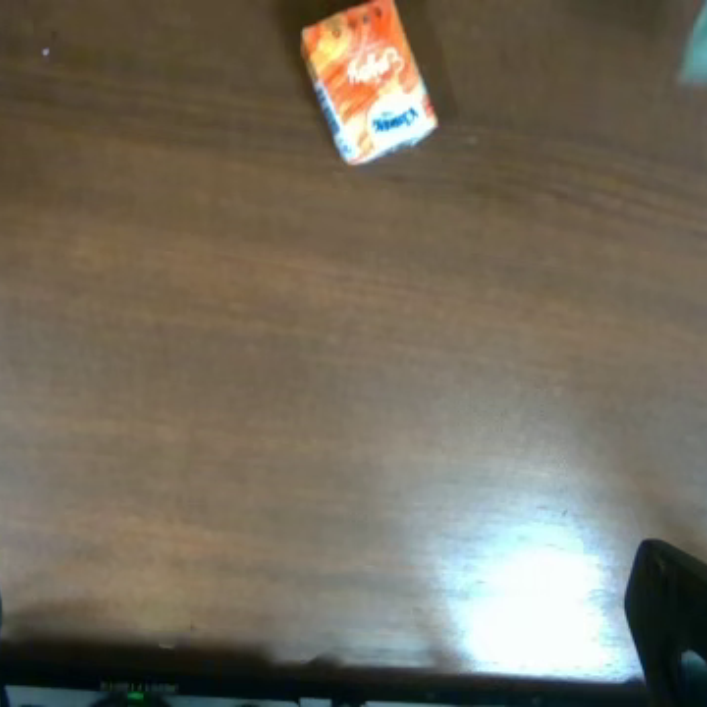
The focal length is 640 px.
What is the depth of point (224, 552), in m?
0.393
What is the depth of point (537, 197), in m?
0.395
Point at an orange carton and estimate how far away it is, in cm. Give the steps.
Location: (358, 52)
Edges: (319, 99), (415, 64)
Apparent size = sqrt((415 - 319)**2 + (99 - 64)**2) = 102 px
Physical size ~ 5.5 cm
Distance = focal length * physical size / apparent size = 640 * 5.5 / 102 = 34.5 cm
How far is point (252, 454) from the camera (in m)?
0.388
